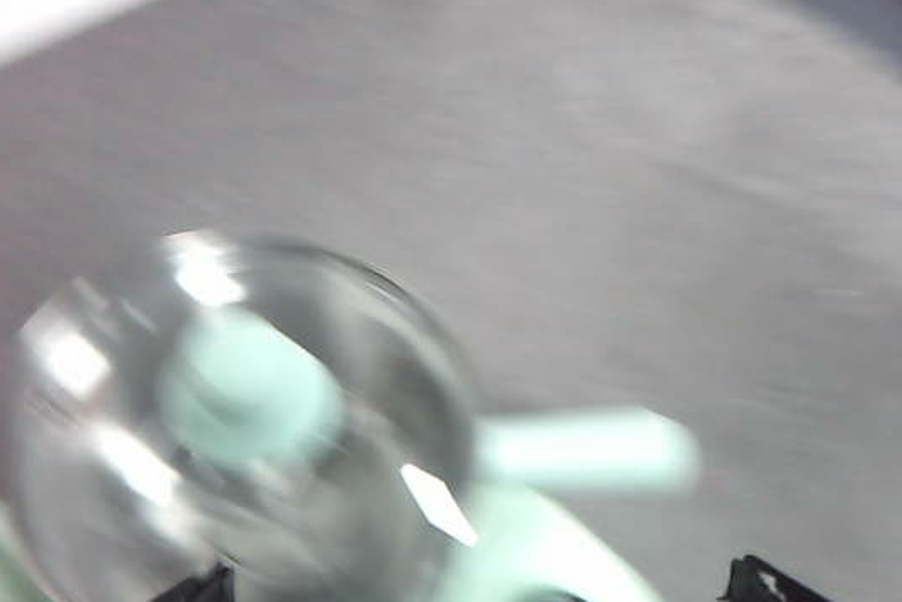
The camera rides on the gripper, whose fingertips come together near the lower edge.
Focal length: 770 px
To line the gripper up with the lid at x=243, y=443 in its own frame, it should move 7.4 centimeters left and 2.3 centimeters down.
